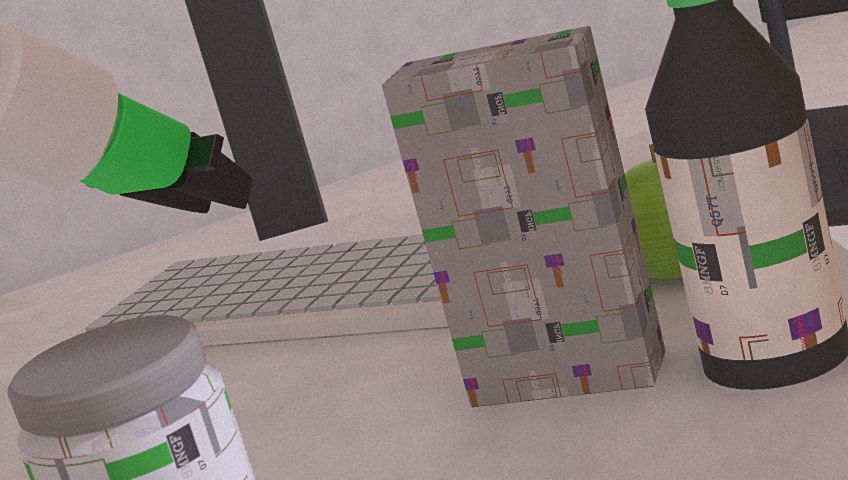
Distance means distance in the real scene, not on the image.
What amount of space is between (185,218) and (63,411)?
3885 mm

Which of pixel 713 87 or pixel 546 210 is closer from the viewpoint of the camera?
pixel 713 87

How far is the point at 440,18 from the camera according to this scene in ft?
14.534

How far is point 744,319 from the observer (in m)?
0.684

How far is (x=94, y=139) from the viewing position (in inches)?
30.01

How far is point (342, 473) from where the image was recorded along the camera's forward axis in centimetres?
72.6

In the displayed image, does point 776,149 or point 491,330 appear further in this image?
point 491,330

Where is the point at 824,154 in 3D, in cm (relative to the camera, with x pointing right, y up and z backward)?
(52.8, 11.3, -201.9)

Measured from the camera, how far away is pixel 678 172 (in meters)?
0.675

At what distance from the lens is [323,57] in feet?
14.281

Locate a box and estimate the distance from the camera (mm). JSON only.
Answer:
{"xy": [528, 219], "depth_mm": 712}

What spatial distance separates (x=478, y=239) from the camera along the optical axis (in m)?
0.723

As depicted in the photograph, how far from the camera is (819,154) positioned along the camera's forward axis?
2024 mm

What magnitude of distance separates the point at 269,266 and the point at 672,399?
0.380m

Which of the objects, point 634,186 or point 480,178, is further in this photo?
point 634,186

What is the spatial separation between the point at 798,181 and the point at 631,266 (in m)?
0.090

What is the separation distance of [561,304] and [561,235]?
3.5 cm

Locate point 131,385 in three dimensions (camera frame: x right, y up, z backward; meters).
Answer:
(-0.094, -0.047, -0.493)
